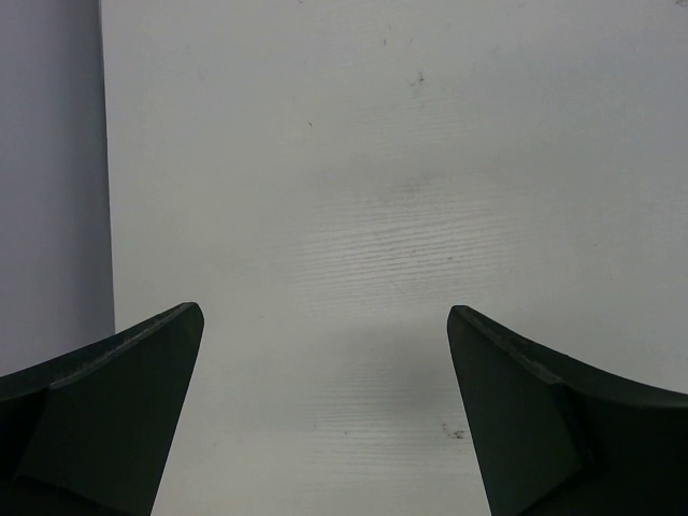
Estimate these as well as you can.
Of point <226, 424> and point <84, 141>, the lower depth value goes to point <226, 424>.
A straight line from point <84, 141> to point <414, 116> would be 0.315 m long.
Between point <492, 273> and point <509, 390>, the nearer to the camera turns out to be point <509, 390>.
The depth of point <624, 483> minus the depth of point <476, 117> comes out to -0.258 m.
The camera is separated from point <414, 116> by 0.329 m.
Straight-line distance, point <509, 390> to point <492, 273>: 0.226 m.
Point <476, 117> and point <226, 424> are 0.315 m apart.
